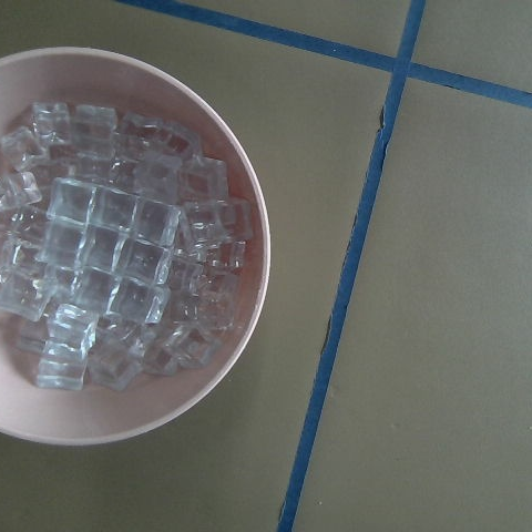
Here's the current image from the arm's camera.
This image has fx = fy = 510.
| the ice at (21,149) grasp width | 2 cm |
| the ice at (21,149) z distance from camera | 30 cm |
